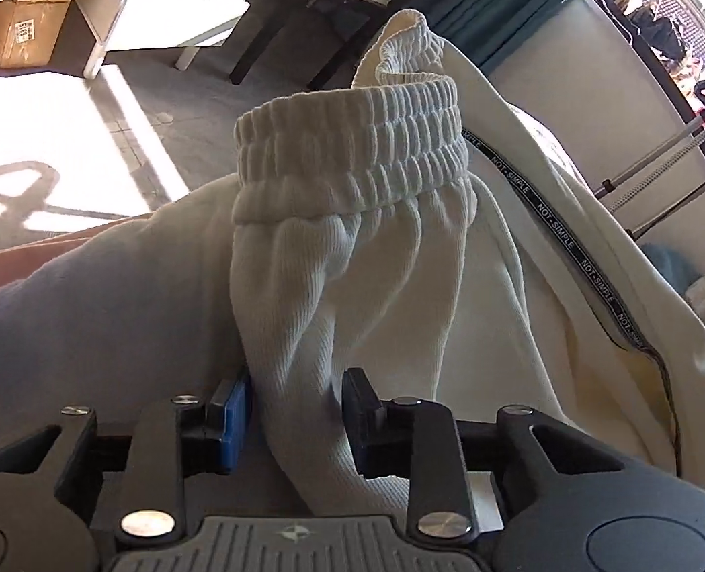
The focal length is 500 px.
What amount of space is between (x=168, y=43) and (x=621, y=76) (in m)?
1.419

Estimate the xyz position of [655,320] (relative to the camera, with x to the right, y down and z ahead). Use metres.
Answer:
(0.242, 0.030, 0.349)

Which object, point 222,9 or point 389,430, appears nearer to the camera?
point 389,430

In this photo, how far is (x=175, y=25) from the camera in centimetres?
96.2

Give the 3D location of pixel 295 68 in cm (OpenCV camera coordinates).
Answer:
(-17.7, -71.5, 154.4)

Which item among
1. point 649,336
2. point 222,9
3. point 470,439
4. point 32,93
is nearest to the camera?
point 470,439

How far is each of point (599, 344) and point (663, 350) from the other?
0.198 ft

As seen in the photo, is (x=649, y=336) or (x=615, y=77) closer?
(x=649, y=336)

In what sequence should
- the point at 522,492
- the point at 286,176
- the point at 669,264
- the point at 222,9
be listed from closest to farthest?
the point at 522,492 → the point at 286,176 → the point at 222,9 → the point at 669,264

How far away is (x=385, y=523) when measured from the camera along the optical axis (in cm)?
6.3

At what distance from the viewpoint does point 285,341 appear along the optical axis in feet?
0.455

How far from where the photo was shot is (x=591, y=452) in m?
0.083

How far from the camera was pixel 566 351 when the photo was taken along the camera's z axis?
1.143 ft

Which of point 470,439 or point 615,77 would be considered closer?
point 470,439

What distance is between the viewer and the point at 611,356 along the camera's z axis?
36.2 cm

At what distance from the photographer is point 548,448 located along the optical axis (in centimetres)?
9.1

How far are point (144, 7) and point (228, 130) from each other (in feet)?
1.342

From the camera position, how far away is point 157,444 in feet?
0.266

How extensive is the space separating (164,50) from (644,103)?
4.978 ft

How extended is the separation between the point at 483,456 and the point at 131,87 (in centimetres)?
120.9

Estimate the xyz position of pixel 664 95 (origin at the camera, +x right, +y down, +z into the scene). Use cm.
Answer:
(107.2, -61.2, 137.5)

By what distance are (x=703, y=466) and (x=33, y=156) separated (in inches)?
44.78

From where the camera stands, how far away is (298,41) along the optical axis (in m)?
1.639
